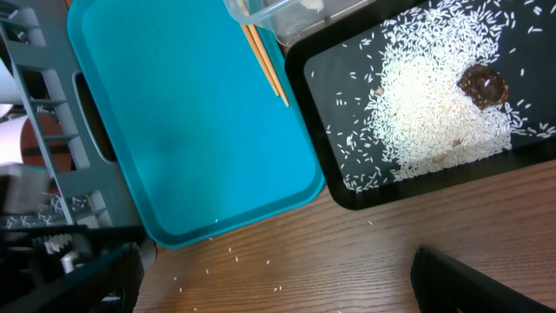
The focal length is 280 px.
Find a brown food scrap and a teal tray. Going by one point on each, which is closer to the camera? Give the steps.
Brown food scrap: at (483, 85), depth ≈ 25.6 cm
Teal tray: at (209, 138), depth ≈ 39.0 cm
Compare the depths: 25.6 < 39.0
Answer: brown food scrap
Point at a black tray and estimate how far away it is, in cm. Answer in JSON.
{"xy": [533, 150], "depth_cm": 25.7}
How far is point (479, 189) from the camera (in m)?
0.284
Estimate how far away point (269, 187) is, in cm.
36.6
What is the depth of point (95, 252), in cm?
23.6
